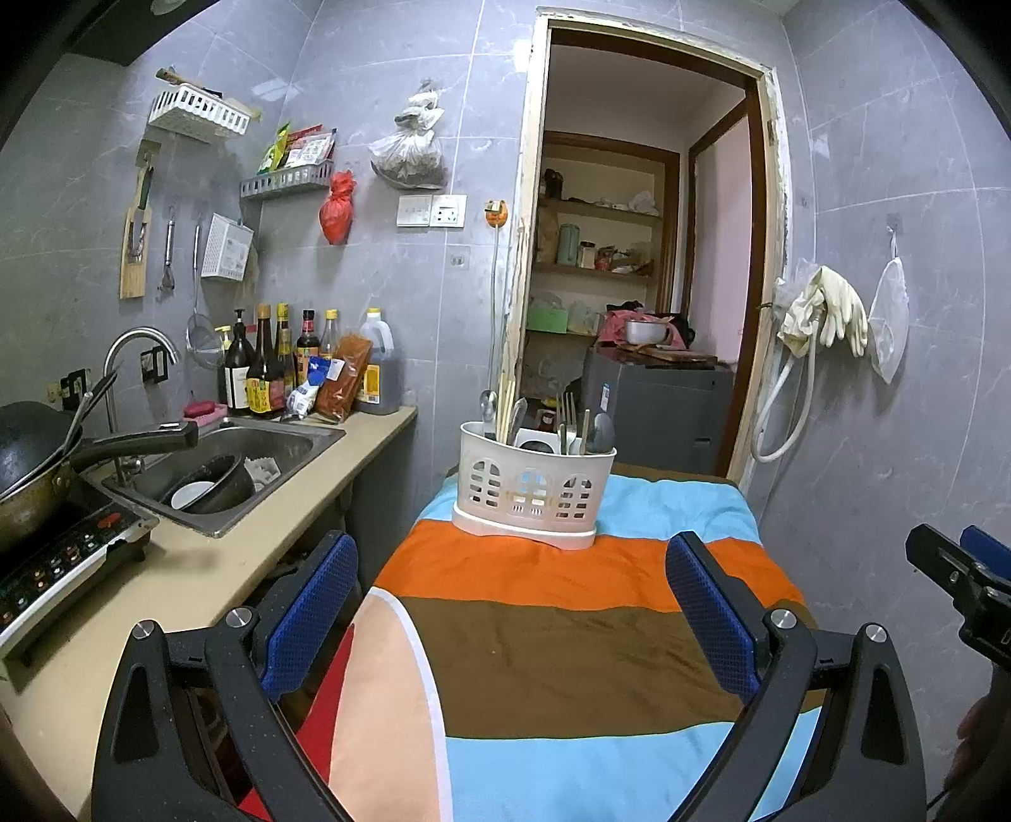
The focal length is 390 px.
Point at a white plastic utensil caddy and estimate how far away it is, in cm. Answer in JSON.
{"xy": [514, 492], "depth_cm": 44.6}
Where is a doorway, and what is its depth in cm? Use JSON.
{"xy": [640, 121], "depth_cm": 166.0}
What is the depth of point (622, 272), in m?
2.037
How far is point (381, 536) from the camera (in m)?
1.110
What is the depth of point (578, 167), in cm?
191.0
